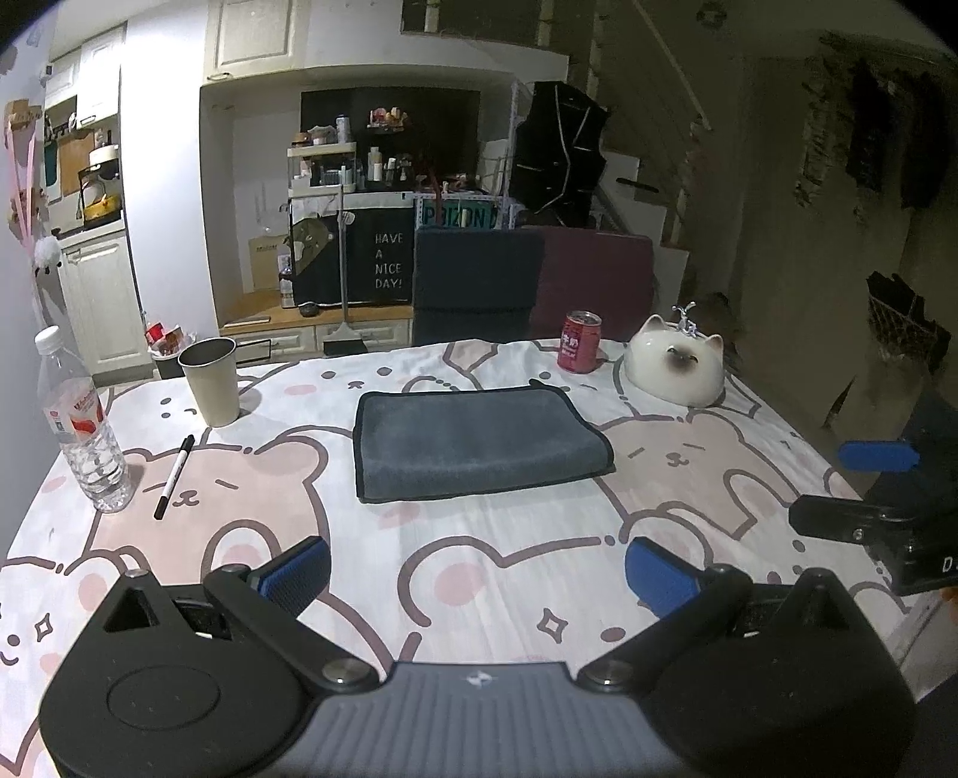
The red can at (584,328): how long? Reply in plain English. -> In real life, the red can at (584,328) is about 10.1 cm long.
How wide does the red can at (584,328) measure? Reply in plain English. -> The red can at (584,328) is approximately 6.1 cm in width.
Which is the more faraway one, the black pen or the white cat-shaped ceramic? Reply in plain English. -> Of the two, the black pen and the white cat-shaped ceramic, the farther is the white cat-shaped ceramic.
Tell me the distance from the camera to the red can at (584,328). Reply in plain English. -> The picture puts the red can at (584,328) at a depth of 67.7 cm.
